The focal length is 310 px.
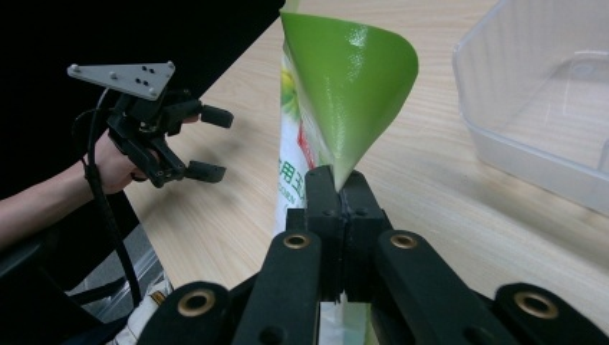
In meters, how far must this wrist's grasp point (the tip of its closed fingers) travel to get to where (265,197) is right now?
0.234

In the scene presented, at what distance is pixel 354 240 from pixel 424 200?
0.626 feet

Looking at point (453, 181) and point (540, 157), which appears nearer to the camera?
point (540, 157)

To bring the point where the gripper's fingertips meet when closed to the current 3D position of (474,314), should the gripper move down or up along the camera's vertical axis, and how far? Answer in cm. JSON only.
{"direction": "down", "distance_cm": 1.7}

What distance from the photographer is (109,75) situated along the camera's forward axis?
0.284 m

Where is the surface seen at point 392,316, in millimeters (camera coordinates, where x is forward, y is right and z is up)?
(68, 20, -32)

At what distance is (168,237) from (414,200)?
29.2 centimetres

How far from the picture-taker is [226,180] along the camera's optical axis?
15.45 inches

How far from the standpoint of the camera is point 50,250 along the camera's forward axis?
0.381 meters

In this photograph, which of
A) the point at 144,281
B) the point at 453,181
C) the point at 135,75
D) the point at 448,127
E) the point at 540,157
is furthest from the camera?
the point at 144,281

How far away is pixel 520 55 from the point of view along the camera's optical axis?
9.09 inches

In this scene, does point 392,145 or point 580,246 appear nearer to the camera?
point 580,246

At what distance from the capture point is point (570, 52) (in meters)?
0.249

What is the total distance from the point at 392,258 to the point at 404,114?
0.886ft

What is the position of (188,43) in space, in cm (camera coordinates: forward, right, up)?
(108.3, -40.1, 44.7)

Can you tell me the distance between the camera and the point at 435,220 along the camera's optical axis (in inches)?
9.21

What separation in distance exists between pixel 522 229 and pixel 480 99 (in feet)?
0.309

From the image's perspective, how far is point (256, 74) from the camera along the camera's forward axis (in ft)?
1.706

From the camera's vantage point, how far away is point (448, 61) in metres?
0.322

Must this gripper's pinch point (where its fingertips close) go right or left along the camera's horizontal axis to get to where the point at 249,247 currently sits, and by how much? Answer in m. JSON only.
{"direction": "left", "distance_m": 0.063}

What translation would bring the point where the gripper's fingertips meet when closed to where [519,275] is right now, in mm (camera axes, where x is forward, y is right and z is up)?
(77, 123, -57)

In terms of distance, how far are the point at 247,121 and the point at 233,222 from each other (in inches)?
6.52

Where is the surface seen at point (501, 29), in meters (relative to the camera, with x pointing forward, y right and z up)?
(0.208, 0.133, 0.096)

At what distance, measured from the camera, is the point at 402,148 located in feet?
0.941

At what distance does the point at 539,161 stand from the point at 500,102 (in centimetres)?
8.3

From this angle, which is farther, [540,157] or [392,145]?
[392,145]

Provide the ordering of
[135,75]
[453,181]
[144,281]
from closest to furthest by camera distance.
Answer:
[453,181]
[135,75]
[144,281]
